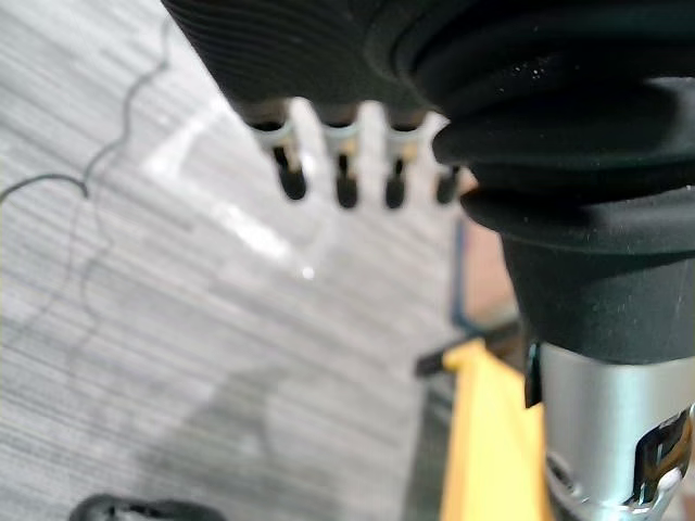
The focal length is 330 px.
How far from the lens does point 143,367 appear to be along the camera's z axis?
18.42 inches

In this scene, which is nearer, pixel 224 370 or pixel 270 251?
pixel 224 370

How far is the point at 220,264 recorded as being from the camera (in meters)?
0.593

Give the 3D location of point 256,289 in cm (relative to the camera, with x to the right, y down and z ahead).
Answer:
(-18.8, 3.5, 60.7)

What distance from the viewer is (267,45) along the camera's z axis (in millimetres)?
80

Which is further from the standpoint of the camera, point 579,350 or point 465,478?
point 465,478

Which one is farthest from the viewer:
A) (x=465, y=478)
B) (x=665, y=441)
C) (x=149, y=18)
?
(x=149, y=18)

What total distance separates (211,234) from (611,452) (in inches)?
25.27

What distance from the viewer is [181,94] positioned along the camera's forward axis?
71.5 cm

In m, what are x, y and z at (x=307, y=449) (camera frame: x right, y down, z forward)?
(-0.081, 0.291, 0.528)

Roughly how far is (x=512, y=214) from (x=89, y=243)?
623mm

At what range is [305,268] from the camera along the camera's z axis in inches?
26.88

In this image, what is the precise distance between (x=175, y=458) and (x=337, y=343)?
0.307 m

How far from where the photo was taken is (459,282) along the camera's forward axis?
82.7cm

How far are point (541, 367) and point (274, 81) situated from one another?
10.2 cm

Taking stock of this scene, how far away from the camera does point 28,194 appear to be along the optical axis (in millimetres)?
487

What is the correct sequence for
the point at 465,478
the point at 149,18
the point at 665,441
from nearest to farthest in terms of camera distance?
the point at 665,441
the point at 465,478
the point at 149,18

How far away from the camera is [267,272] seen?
63.5 centimetres

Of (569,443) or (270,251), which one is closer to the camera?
(569,443)

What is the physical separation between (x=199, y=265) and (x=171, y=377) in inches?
7.50

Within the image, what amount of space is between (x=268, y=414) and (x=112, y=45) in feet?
2.666

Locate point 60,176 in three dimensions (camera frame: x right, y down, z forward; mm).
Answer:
(-478, -152, 521)

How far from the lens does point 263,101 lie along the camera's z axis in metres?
0.105
